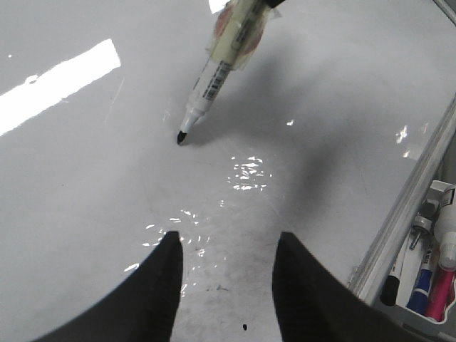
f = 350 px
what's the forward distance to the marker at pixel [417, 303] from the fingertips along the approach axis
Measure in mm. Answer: approx. 204 millimeters
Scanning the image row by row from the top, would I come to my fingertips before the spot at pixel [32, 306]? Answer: yes
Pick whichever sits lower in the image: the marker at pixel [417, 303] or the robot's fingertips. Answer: the marker at pixel [417, 303]
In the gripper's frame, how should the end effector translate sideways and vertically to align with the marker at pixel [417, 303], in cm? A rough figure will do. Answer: right: 21 centimeters, down: 21 centimeters
